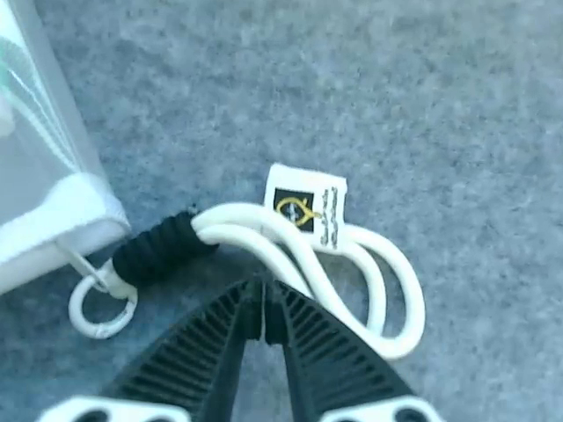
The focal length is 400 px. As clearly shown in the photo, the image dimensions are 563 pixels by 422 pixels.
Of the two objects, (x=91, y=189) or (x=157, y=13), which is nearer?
(x=91, y=189)

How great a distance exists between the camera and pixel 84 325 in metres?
0.139

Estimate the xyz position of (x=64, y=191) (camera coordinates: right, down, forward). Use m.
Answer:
(-0.070, -0.006, 0.123)

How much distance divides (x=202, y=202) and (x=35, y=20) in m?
0.105

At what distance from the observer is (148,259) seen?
0.137m

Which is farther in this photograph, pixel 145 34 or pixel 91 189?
pixel 145 34

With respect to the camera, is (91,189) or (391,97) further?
(391,97)

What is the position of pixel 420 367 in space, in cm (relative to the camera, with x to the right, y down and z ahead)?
(4.7, 5.8, 14.7)

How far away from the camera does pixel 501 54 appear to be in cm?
17.3

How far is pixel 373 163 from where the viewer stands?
0.158m

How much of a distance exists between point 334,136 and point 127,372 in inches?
4.37

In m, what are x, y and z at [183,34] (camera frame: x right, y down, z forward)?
(-0.046, -0.074, 0.167)

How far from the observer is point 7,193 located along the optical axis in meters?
0.146

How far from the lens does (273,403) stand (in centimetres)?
14.4

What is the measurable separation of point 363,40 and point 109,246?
13.2cm

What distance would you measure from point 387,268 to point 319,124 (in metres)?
0.063

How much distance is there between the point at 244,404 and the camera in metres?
0.143

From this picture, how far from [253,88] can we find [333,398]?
123mm

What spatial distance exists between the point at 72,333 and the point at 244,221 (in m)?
0.074

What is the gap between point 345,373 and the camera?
0.288 ft

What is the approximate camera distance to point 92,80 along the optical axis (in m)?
0.161
